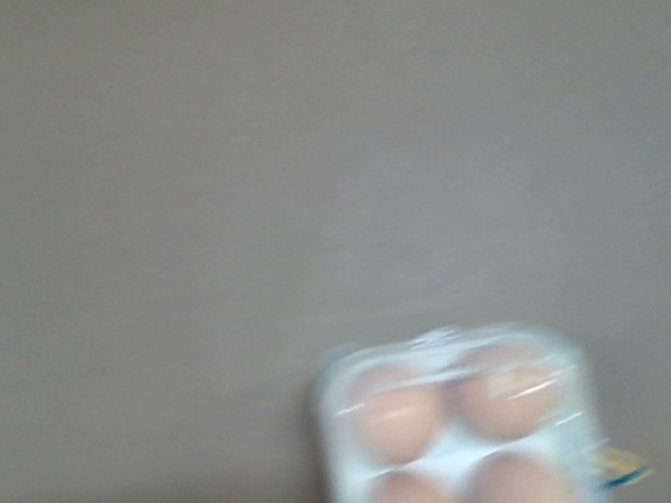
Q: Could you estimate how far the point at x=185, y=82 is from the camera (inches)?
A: Looks like 12.7 in.
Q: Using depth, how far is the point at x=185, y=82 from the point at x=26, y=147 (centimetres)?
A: The distance is about 8.2 cm.
